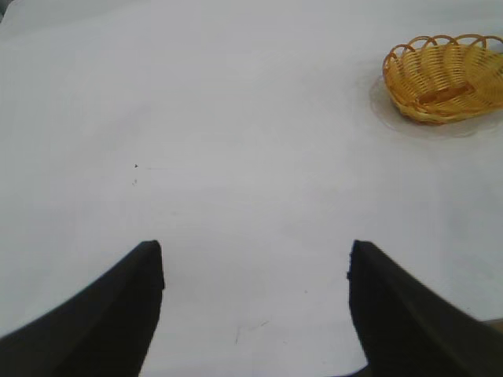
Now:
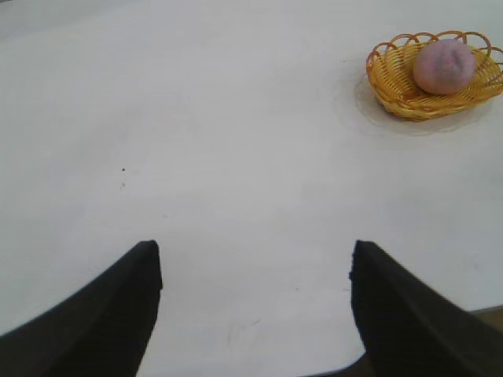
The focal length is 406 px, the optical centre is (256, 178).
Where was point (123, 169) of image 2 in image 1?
[136, 165]
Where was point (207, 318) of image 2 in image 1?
[215, 317]
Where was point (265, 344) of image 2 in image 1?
[272, 346]
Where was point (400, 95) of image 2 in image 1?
[416, 98]
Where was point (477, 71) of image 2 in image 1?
[496, 75]
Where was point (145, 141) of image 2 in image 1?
[157, 138]
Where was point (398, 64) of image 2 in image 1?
[415, 66]
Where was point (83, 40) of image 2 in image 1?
[100, 36]
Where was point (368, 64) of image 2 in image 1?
[384, 66]
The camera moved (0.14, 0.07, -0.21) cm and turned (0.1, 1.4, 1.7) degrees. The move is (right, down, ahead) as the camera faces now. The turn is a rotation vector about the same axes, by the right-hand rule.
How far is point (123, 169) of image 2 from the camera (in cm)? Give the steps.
In image 1: (136, 165)
Lens distortion: small
With the camera's turn undone = (136, 165) rotated by (-0.1, -1.4, -1.7) degrees = (125, 169)
Shift in x = 125 - 123 = 2 px, too small to triangulate
Depth by eye ≈ 42.1 cm
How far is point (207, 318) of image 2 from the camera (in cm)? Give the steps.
In image 1: (215, 317)
Lens distortion: small
With the camera's turn undone = (215, 317) rotated by (-0.1, -1.4, -1.7) degrees = (209, 319)
Shift in x = 209 - 207 = 2 px, too small to triangulate
Depth by eye ≈ 33.6 cm
